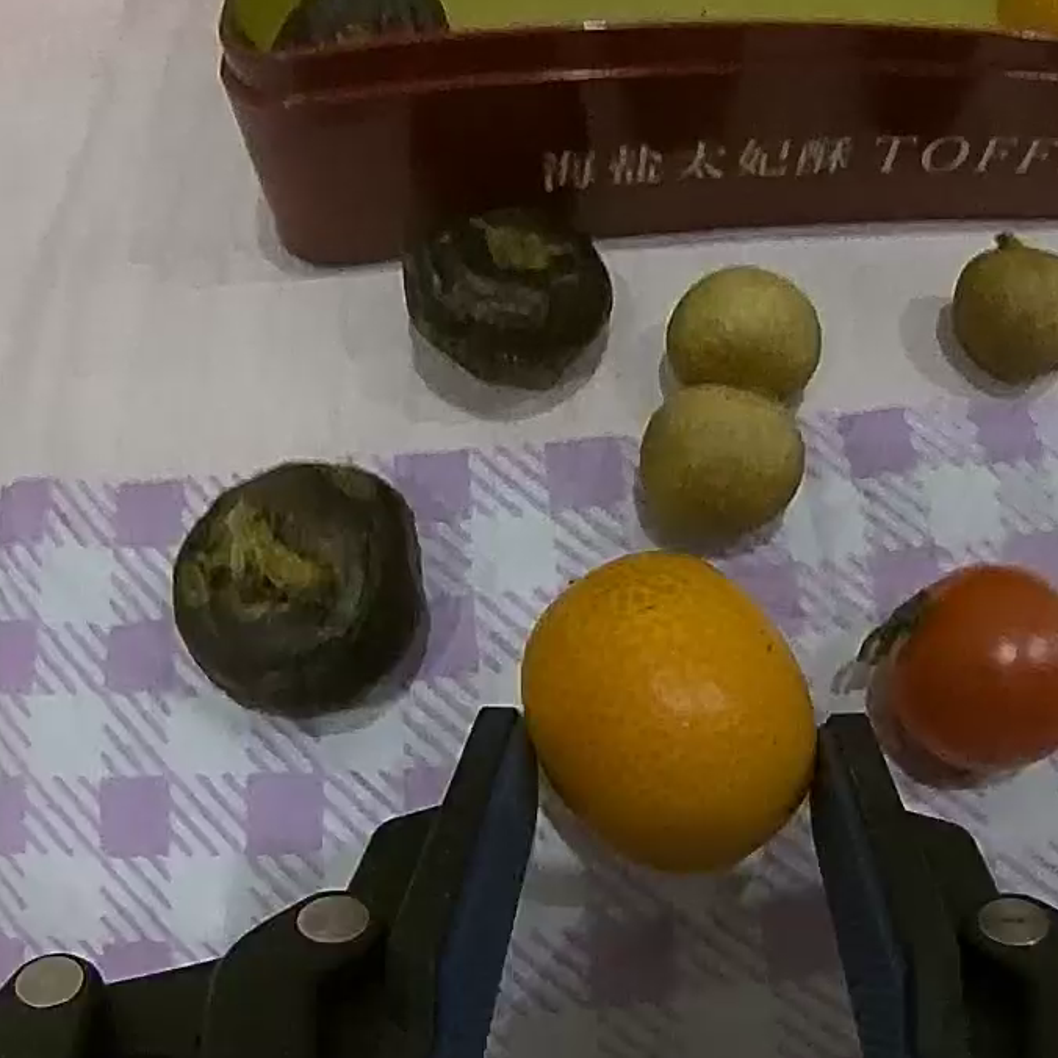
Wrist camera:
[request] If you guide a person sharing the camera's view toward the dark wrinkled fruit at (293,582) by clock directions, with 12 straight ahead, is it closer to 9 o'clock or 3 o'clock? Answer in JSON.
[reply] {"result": "9 o'clock"}
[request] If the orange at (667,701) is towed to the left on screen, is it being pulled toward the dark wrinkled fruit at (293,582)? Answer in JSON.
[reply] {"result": "yes"}
